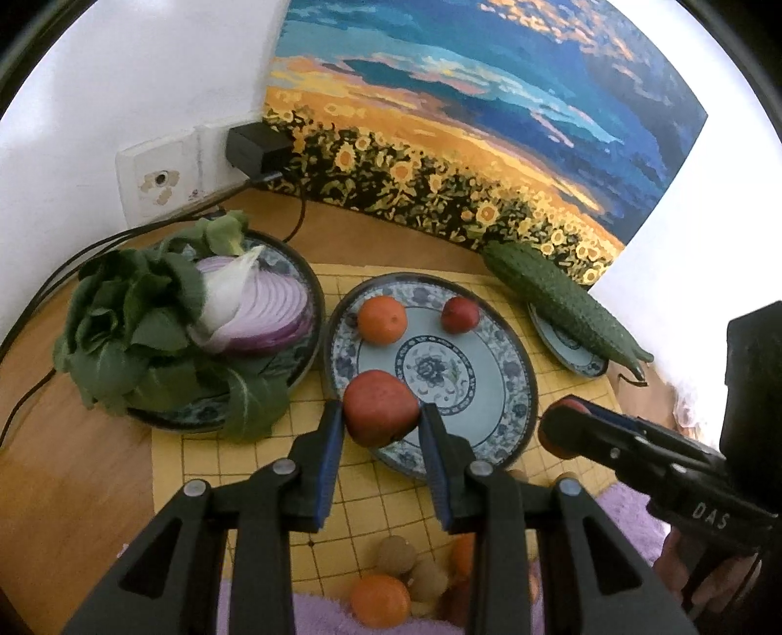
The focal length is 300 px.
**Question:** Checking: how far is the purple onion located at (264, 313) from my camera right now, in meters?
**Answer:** 0.152

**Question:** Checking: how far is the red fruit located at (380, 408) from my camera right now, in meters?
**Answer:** 0.106

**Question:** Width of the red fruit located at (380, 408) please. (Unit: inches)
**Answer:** 1.2

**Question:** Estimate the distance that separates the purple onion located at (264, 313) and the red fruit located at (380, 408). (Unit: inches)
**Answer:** 3.4

